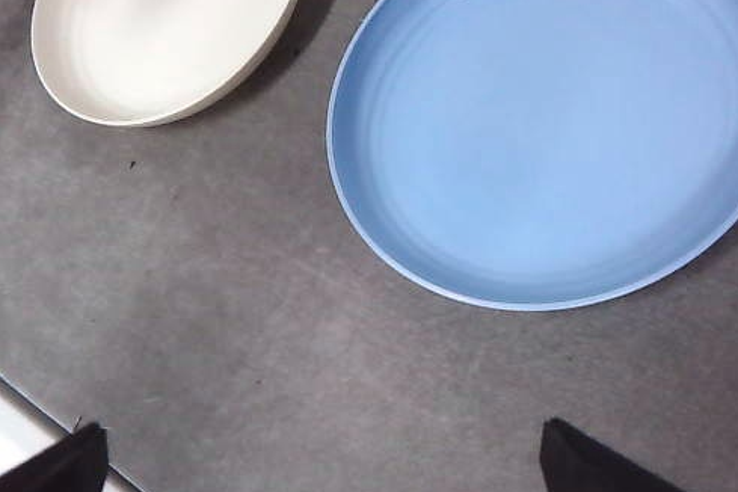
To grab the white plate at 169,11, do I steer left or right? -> left
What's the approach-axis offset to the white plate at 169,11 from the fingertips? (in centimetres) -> 36.9 centimetres
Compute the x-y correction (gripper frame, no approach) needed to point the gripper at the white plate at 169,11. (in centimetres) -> 10.0 centimetres to the left, 7.4 centimetres up
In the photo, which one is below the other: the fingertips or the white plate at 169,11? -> the fingertips
